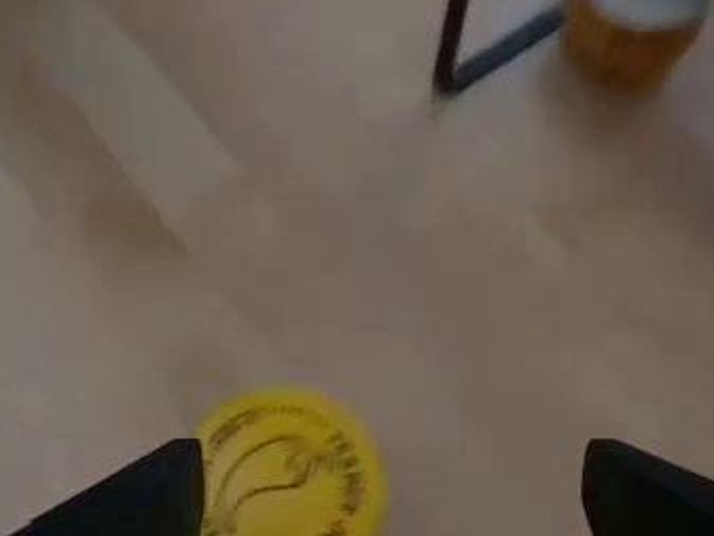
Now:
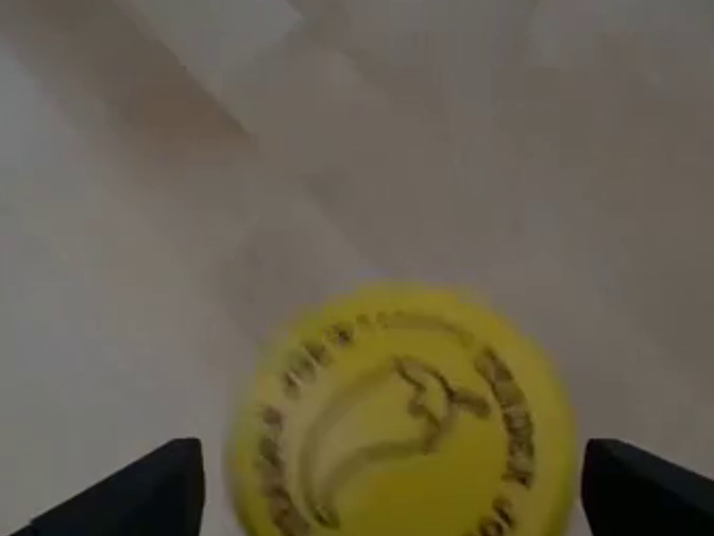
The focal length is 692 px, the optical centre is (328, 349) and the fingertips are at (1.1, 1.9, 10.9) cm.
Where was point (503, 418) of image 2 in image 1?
[343, 475]
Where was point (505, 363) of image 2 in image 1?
[348, 441]
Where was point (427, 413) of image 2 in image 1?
[297, 468]
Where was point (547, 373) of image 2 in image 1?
[373, 449]
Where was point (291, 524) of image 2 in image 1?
[209, 529]
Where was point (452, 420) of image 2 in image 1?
[312, 473]
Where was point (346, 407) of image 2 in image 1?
[248, 462]
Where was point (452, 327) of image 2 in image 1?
[317, 417]
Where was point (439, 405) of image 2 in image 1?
[304, 464]
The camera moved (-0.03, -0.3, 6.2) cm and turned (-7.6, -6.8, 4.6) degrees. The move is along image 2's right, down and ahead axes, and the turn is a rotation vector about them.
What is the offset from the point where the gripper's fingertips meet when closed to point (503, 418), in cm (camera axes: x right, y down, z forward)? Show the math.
Same point in image 1: (343, 475)
Lens distortion: small
With the camera's turn undone = (343, 475) rotated by (7.6, 6.8, -4.6) degrees = (431, 378)
Shift in x = 431 - 503 = -72 px
Pixels from centre = 431 - 328 = 103 px
Depth = (focal length × move right - pixels from centre × move ahead) / shift = (692 × (-0.03) - 103 × 6.2) / (-72) = (-20.76 - 638.6) / (-72) = -659.36 / (-72) = 9.2 cm
Right of the camera = (x - centre x) × depth / focal length = (503 - 328) × 9.2 / 692 = 2.3 cm
Down from the camera = (y - centre y) × depth / focal length = (418 - 349) × 9.2 / 692 = 0.9 cm
From the fingertips = (right, down, depth) - fingertips = (2.3, 0.9, 9.2) - (1.1, 1.9, 10.9) = (1.2, -1.0, -1.7) cm
Between the fingers? maybe
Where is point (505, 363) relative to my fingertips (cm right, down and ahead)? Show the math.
Same point in image 1: (348, 441)
Lens distortion: small
With the camera's turn undone = (348, 441) rotated by (7.6, 6.8, -4.6) degrees = (434, 344)
Shift in x = 434 - 505 = -71 px
Pixels from centre = 434 - 328 = 106 px
Depth = (focal length × move right - pixels from centre × move ahead) / shift = (692 × (-0.03) - 106 × 6.2) / (-71) = (-20.76 - 657.2) / (-71) = -677.96 / (-71) = 9.5 cm
Right of the camera = (x - centre x) × depth / focal length = (505 - 328) × 9.5 / 692 = 2.4 cm
Down from the camera = (y - centre y) × depth / focal length = (363 - 349) × 9.5 / 692 = 0.2 cm
From the fingertips = (right, down, depth) - fingertips = (2.4, 0.2, 9.5) - (1.1, 1.9, 10.9) = (1.3, -1.7, -1.4) cm
Between the fingers? no
